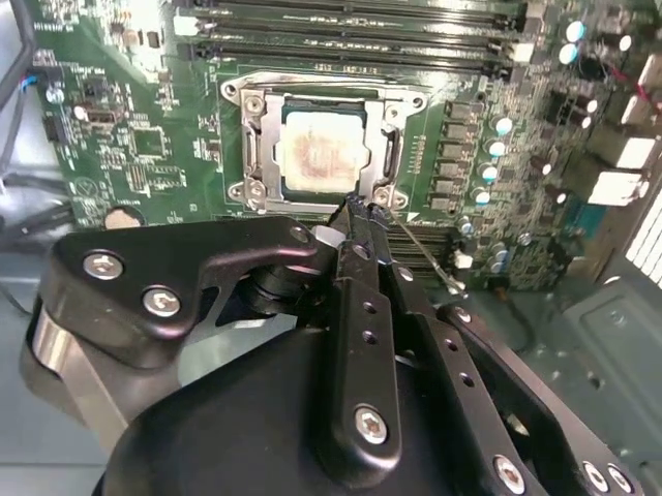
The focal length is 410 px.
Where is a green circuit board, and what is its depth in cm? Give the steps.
Location: (148, 109)
Edges: (54, 144), (583, 144)
Span in pixels = 583 − 54 = 529 px
True span ≈ 28.4 cm
Depth = focal length × true span ÷ span in pixels = 410 × 28.4 ÷ 529 = 22.0 cm
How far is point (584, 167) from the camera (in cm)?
21.3
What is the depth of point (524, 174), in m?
0.23
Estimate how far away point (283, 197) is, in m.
0.23
